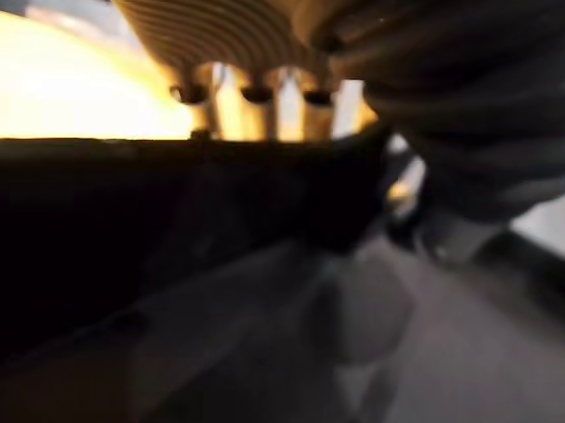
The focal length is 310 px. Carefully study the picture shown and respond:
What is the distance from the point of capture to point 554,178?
0.062m

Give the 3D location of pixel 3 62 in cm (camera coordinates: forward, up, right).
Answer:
(16.6, 8.1, -15.2)

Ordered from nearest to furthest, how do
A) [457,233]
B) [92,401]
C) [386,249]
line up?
[92,401] → [457,233] → [386,249]

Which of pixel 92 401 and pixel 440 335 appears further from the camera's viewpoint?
pixel 440 335

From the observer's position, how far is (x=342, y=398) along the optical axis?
8.6cm

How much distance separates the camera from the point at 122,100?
7.35 inches

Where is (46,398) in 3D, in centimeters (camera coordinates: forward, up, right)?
(6.3, -4.0, -5.0)

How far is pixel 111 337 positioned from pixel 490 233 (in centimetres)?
11.4

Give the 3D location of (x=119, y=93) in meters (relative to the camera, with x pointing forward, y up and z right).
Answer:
(0.191, 0.073, -0.100)

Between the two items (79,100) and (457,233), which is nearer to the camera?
(457,233)

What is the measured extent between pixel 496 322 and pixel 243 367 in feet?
0.338

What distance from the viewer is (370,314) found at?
116mm

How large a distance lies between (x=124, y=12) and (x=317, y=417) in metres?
0.138

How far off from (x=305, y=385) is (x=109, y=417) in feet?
0.161

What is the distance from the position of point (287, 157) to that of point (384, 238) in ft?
0.227

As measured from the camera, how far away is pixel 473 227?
0.095 meters

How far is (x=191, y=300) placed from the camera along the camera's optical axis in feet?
0.313

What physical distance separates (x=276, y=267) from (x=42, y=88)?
0.499 feet

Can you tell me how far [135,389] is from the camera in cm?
6.9

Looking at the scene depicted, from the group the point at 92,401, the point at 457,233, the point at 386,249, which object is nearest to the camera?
the point at 92,401

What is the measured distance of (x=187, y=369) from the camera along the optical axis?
0.252ft

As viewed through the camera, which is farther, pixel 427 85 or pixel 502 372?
pixel 502 372

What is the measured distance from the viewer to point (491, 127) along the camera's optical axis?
2.73 inches
